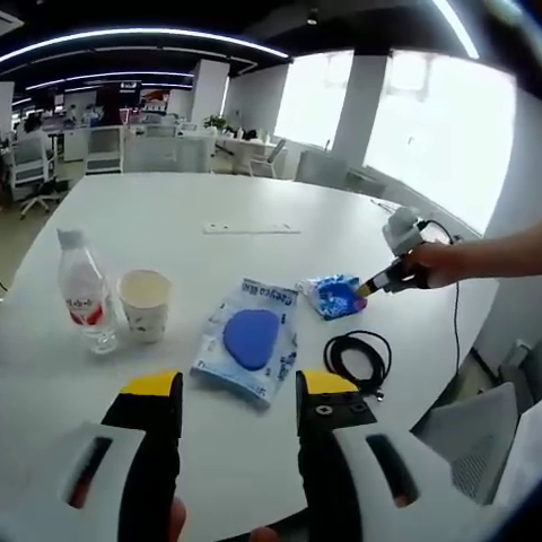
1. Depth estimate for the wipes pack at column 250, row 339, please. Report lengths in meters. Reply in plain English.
From the viewpoint of this photo, the wipes pack at column 250, row 339 is 0.332 m away.
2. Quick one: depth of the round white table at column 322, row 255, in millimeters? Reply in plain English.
From where the picture was taken, the round white table at column 322, row 255 is about 610 mm away.
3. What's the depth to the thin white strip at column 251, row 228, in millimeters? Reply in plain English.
From the viewpoint of this photo, the thin white strip at column 251, row 228 is 655 mm away.
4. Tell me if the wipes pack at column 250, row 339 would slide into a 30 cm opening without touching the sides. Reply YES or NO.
YES
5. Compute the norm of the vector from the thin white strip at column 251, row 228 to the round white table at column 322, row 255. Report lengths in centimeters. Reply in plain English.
The straight-line distance between the thin white strip at column 251, row 228 and the round white table at column 322, row 255 is 20.8 cm.
